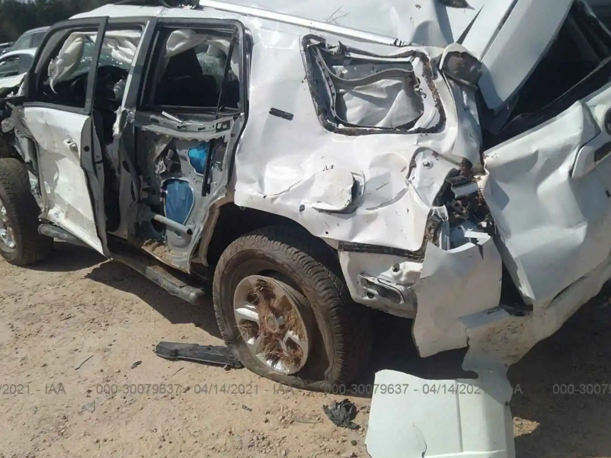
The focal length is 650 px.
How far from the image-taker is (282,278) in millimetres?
3117

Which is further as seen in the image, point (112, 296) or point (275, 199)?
point (112, 296)

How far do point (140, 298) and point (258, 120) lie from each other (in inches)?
81.4

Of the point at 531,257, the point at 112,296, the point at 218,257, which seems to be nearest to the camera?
the point at 531,257

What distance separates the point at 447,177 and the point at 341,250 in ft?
1.77

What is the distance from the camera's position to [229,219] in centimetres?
350

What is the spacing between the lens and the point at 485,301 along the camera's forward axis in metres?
2.51

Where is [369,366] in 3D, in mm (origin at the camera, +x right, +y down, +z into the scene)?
(336, 717, 3387)

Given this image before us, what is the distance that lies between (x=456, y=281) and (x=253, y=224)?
4.58 ft

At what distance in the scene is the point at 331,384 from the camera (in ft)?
10.4

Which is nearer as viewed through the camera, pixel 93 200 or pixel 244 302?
pixel 244 302

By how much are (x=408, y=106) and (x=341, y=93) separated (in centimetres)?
33

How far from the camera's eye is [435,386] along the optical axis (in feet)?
8.91

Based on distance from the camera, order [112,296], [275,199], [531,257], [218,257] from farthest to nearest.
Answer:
1. [112,296]
2. [218,257]
3. [275,199]
4. [531,257]

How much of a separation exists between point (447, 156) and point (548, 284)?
0.64 meters

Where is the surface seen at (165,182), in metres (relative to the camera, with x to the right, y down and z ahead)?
(-0.82, -0.27, 3.82)

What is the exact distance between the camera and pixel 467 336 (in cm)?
258

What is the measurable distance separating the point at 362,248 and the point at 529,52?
1223mm

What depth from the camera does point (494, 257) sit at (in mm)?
2455

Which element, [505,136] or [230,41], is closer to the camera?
[505,136]

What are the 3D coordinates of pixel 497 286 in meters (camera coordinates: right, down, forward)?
(0.74, 0.22, 2.50)

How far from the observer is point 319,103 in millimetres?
2935

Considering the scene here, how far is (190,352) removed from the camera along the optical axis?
3774mm
